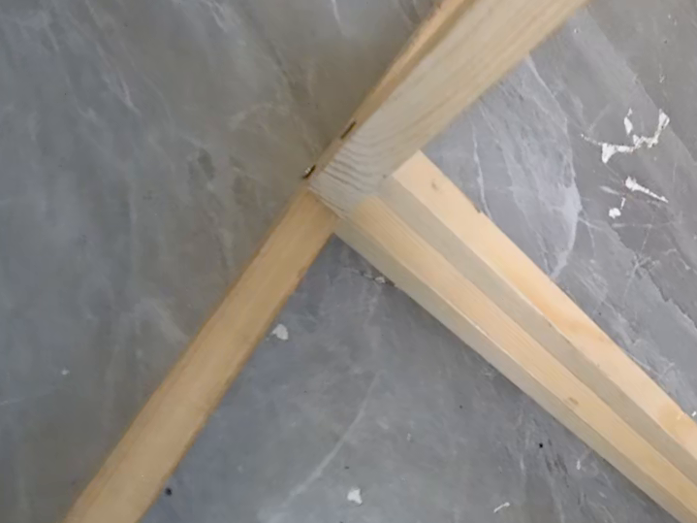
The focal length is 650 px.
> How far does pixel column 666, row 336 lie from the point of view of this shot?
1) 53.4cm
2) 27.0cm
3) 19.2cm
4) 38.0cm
2) 27.0cm
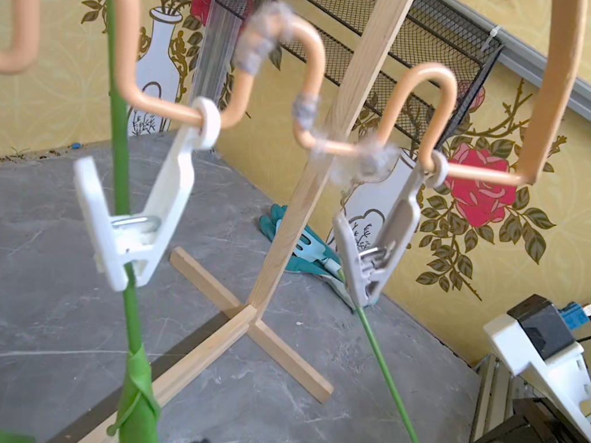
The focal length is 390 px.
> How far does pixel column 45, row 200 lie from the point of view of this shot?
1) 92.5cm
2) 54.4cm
2) 54.4cm
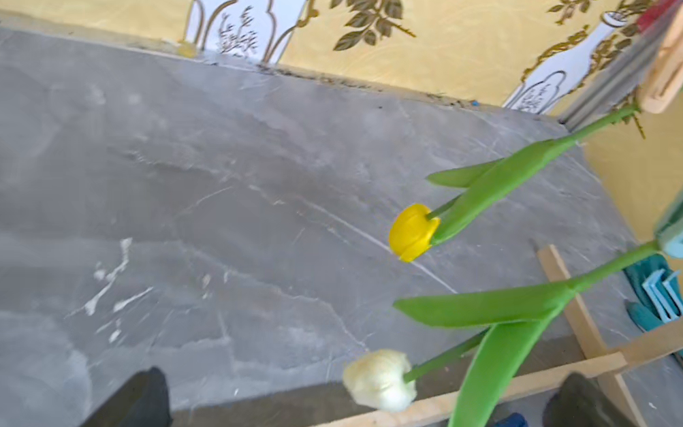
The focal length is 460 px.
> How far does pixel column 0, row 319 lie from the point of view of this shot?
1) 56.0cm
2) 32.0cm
2) 32.0cm
